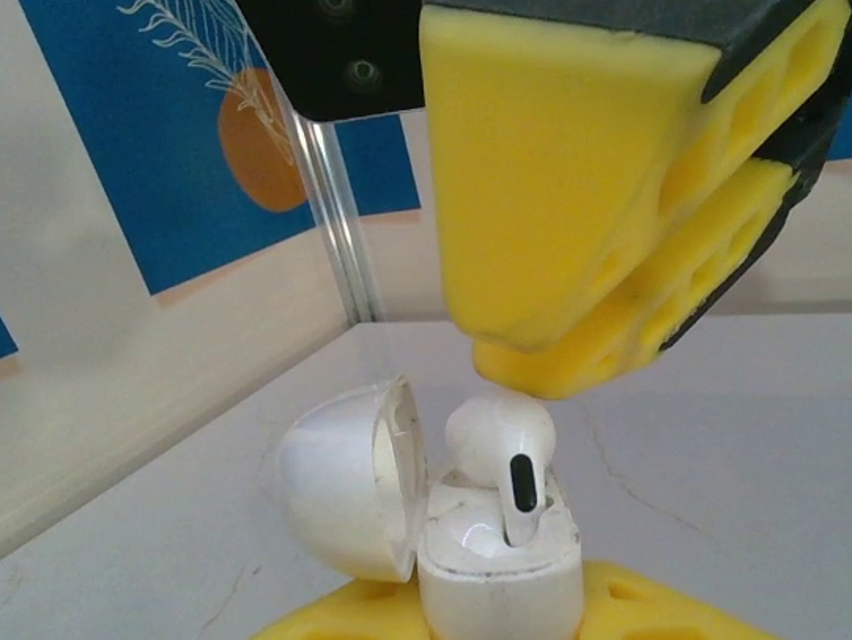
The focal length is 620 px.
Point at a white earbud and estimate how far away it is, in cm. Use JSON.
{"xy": [501, 440], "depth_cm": 7.6}
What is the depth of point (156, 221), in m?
0.600
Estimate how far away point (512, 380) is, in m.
0.092
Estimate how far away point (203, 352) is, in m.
0.646
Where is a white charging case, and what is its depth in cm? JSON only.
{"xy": [500, 629], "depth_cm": 6.7}
